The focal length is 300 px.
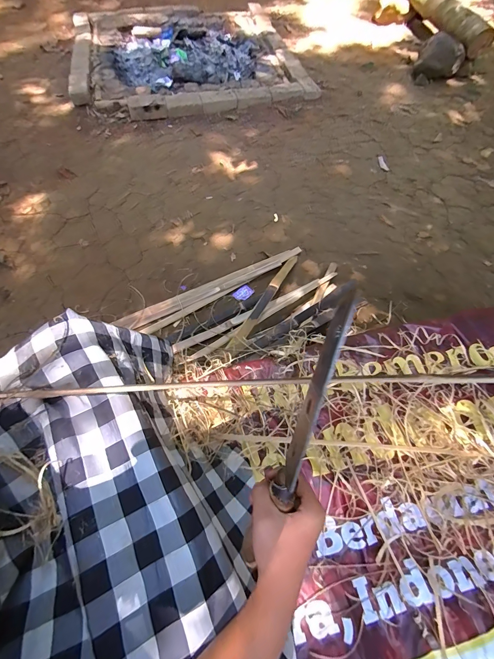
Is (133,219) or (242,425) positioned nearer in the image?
(242,425)

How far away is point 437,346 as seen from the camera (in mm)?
699

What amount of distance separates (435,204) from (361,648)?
5.616 feet

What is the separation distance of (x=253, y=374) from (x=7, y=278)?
4.152ft

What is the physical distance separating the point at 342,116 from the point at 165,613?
224.0 cm

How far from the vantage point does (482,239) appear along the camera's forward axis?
1440 millimetres

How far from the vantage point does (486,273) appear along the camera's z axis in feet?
4.499

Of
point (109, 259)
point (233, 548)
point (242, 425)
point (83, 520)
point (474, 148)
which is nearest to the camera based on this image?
point (83, 520)

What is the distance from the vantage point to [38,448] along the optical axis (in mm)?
392

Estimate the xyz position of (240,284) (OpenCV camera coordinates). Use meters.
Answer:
(-0.032, -0.192, 1.259)

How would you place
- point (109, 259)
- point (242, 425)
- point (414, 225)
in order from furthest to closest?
point (414, 225)
point (109, 259)
point (242, 425)

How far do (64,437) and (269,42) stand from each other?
2774mm

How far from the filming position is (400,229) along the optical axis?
1.451 metres

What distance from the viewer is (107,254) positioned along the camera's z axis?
131.9 cm

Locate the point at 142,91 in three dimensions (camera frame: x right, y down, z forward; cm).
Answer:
(-62.5, -141.7, 173.9)

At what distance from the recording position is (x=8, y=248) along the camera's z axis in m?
1.313

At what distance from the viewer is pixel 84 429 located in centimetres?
39.5

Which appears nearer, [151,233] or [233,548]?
[233,548]

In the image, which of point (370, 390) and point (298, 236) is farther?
point (298, 236)

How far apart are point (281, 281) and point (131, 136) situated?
1255 millimetres

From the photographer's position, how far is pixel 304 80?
6.117 feet

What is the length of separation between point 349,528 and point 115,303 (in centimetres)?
107.3

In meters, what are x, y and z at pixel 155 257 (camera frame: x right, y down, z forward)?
(-0.414, -0.325, 1.323)
